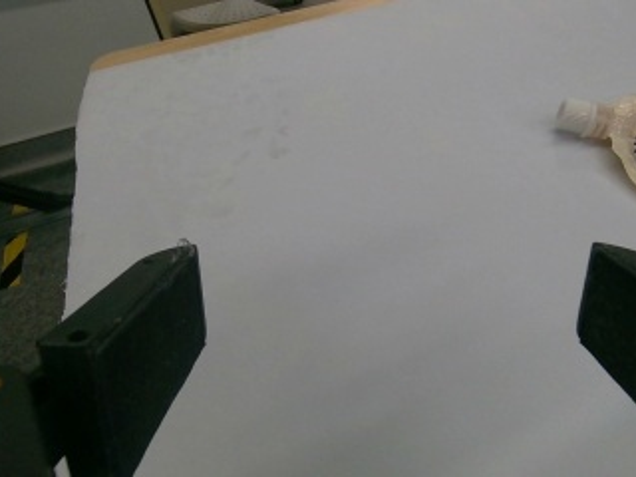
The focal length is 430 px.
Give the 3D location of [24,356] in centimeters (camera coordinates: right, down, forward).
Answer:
(-59.7, 24.2, 91.4)

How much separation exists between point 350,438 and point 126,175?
20.6 centimetres

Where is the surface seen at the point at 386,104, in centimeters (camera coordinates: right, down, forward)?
(4.7, -9.1, 29.0)

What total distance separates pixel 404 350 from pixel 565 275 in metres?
0.081

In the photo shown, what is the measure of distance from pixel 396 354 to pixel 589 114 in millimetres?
178

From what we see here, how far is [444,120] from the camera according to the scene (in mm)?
271

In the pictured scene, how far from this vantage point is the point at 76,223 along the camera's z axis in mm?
244

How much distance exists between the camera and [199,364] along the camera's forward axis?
17.8 centimetres

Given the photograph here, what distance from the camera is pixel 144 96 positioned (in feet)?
1.100

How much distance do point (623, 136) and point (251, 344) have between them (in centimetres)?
22.4

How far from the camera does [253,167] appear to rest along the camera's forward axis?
10.25 inches

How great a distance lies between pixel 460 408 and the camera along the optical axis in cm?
15.2

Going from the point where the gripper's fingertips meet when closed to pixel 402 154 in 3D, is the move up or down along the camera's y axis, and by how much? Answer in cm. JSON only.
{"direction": "up", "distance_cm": 5.7}

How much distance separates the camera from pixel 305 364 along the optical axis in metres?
0.172

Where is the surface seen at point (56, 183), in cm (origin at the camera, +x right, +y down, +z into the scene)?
(-77.8, -16.3, 133.1)

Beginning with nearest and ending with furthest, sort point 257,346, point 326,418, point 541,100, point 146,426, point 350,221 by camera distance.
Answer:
point 146,426, point 326,418, point 257,346, point 350,221, point 541,100

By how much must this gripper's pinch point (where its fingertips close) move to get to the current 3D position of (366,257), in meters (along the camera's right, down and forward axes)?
(0.007, 0.001, 0.091)

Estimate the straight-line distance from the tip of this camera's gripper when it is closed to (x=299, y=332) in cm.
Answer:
8.0

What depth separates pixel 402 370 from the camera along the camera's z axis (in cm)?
16.4

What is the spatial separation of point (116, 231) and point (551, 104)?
0.273m

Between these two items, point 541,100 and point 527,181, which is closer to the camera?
point 527,181

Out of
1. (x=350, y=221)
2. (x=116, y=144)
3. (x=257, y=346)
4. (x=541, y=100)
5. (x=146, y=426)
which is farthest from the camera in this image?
(x=116, y=144)

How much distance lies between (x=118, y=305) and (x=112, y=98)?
0.317 m

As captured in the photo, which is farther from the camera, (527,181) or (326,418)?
(527,181)

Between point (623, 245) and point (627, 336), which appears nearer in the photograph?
point (627, 336)

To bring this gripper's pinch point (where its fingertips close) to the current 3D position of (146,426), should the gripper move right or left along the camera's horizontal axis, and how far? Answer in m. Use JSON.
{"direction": "left", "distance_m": 0.045}

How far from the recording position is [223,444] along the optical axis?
156 mm
